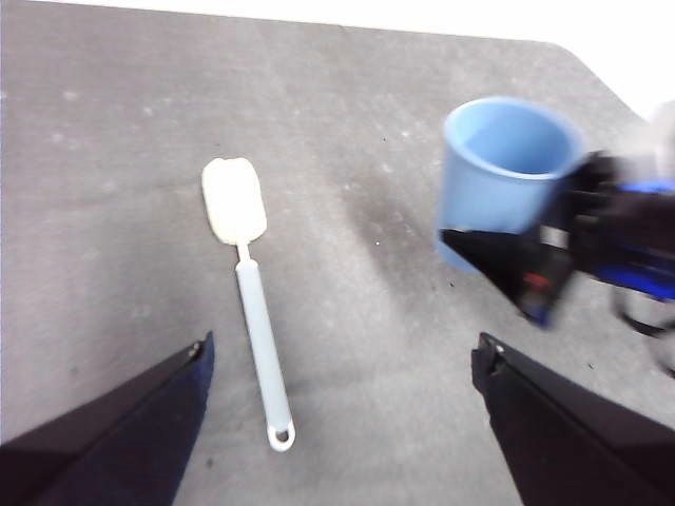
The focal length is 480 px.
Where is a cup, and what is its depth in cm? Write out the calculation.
Pixel: (512, 152)
Edges: (507, 231), (517, 98)
Size in pixels = sqrt((517 - 507)^2 + (231 - 98)^2) = 133 px
True size ≈ 9.6 cm
Distance from the camera = focal length * true size / size in pixels = 480 * 9.6 / 133 = 34.6 cm
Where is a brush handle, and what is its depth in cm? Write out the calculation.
Pixel: (275, 401)
Edges: (247, 258), (284, 450)
Size in pixels = sqrt((284 - 247)^2 + (450 - 258)^2) = 196 px
True size ≈ 16.5 cm
Distance from the camera = focal length * true size / size in pixels = 480 * 16.5 / 196 = 40.4 cm
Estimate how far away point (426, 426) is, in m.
0.409
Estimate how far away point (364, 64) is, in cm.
75.5
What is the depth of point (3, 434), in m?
0.319
